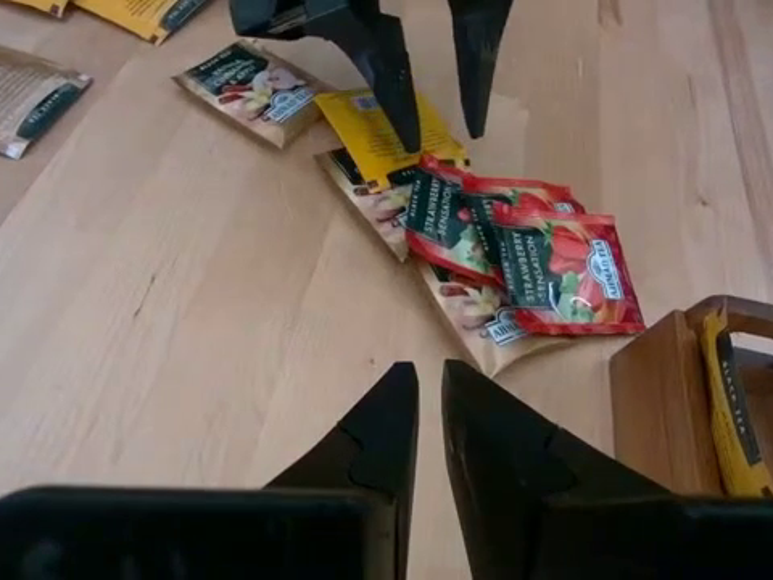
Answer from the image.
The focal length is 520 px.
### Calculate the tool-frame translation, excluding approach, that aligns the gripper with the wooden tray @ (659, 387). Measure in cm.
Right by 10.5 centimetres / down by 4.8 centimetres

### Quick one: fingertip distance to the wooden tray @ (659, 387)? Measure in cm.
14.2 centimetres

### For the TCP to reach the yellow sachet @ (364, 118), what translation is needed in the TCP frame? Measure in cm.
Left by 1.1 centimetres / up by 4.9 centimetres / forward by 20.8 centimetres

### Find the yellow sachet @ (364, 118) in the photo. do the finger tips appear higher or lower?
Lower

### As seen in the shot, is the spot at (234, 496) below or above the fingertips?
Below

